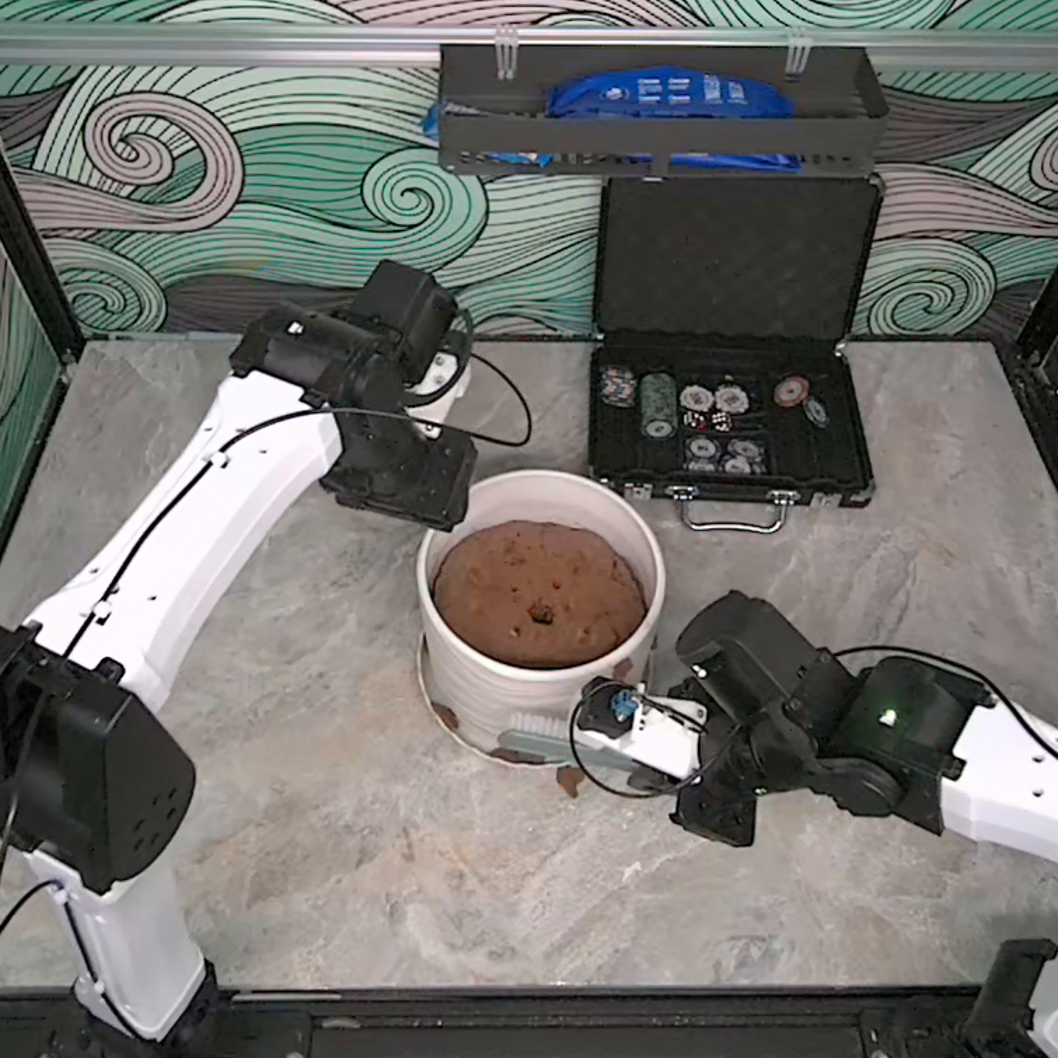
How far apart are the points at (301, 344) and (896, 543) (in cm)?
72.6
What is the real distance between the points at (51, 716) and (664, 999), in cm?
53.0
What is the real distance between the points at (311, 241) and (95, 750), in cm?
82.3
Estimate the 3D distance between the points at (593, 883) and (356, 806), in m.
0.210
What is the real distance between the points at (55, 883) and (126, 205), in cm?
80.0
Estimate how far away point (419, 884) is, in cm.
83.4
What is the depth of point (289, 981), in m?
0.788
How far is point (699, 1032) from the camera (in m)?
0.773
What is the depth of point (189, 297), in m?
1.222
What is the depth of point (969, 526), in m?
1.074
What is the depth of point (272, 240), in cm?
118.3
